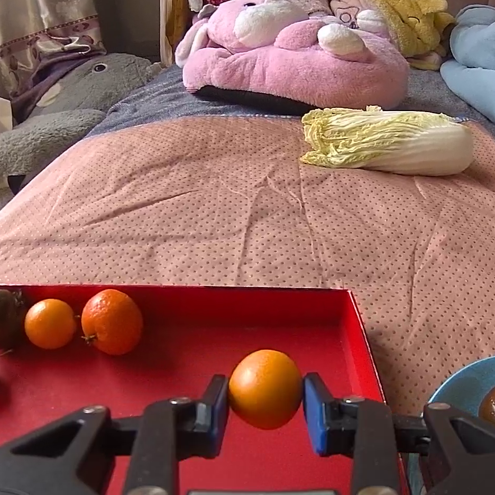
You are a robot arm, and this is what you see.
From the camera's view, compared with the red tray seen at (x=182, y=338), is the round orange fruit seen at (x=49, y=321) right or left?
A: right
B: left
B
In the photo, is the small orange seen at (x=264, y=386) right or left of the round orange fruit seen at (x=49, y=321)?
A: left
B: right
B
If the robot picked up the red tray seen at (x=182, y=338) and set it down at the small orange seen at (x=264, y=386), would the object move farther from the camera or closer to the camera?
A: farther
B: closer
B
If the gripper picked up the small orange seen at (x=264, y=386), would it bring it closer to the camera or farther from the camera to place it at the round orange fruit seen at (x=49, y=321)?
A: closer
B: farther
B
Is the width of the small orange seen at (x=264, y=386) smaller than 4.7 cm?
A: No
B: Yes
B
